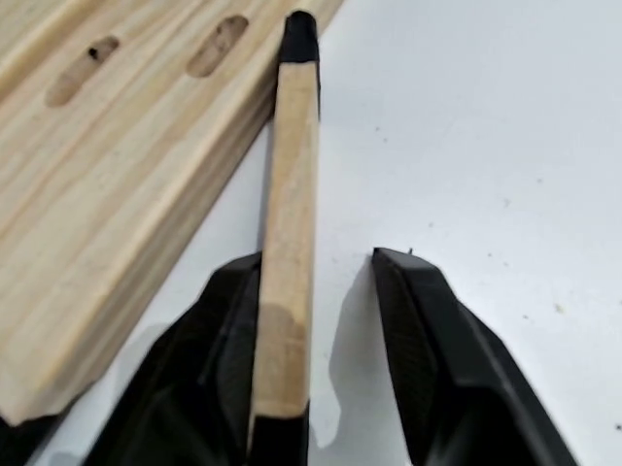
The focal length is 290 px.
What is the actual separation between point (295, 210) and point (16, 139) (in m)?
0.114

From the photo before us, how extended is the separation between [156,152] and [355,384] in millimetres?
97

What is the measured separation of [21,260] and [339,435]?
4.14 inches

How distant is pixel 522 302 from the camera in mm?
93

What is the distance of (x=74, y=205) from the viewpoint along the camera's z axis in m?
0.093

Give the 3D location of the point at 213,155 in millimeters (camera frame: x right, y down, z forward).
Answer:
(-35, -31, 101)

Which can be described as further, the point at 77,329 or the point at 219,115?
the point at 219,115

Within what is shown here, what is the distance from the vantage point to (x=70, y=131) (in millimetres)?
107

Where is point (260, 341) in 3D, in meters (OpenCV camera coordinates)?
(-0.013, 0.023, 0.071)

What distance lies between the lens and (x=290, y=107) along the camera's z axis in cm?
9.7

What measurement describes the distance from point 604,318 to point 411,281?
7.0 centimetres

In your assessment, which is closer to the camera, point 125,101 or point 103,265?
point 103,265

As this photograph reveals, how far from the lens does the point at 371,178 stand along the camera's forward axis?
0.359 ft

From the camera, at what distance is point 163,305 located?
0.099 metres

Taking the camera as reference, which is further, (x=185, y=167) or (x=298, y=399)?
(x=185, y=167)

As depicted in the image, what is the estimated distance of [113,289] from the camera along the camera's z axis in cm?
8.3

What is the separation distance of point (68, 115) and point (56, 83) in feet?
0.074

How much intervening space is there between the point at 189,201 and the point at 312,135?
0.046 metres

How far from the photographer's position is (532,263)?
9.7 cm

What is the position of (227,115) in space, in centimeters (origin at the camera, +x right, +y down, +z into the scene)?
(-3.0, -4.6, 10.2)

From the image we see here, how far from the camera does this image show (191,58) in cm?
11.5
